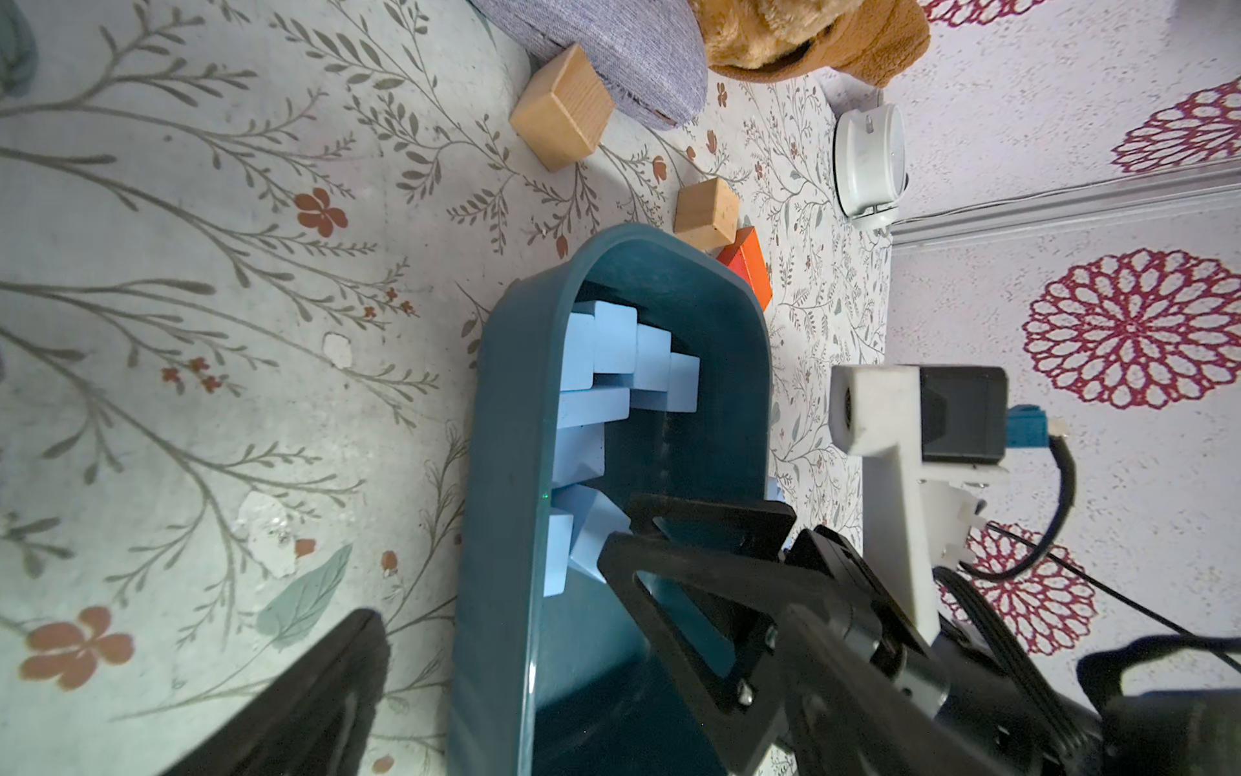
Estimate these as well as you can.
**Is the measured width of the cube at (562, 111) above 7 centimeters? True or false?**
False

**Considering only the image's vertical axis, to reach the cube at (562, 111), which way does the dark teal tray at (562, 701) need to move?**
Up

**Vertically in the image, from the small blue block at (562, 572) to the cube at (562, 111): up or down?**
Up

